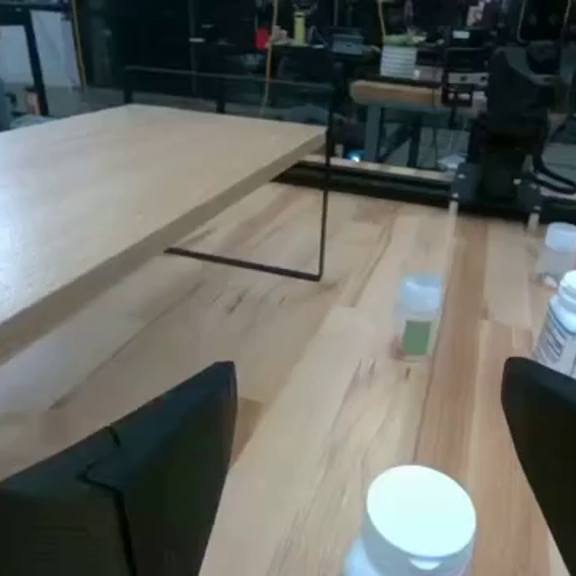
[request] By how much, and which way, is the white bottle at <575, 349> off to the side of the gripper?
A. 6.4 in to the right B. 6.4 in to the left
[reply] A.
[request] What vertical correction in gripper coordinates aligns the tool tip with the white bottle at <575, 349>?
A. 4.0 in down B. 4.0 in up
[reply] A.
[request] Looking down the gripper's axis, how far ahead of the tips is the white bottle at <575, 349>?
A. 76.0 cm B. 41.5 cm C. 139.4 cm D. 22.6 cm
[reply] D.
